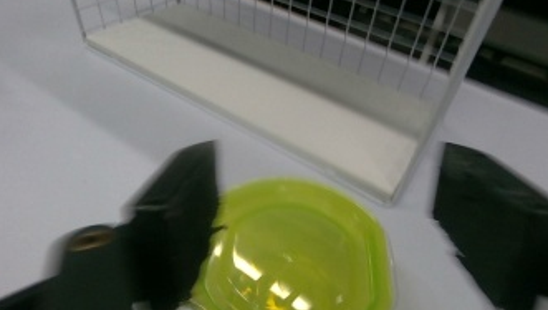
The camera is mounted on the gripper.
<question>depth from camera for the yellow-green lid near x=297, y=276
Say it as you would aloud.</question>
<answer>eighteen centimetres</answer>
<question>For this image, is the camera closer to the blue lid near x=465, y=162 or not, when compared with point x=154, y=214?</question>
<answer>no blue lid in this image</answer>
